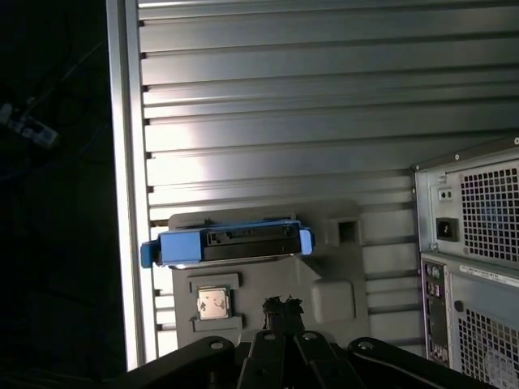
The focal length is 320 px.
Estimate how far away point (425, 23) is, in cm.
38.1
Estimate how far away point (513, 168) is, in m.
0.244
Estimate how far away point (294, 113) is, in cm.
37.3
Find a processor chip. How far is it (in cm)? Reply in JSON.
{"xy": [213, 299], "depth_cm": 34.4}
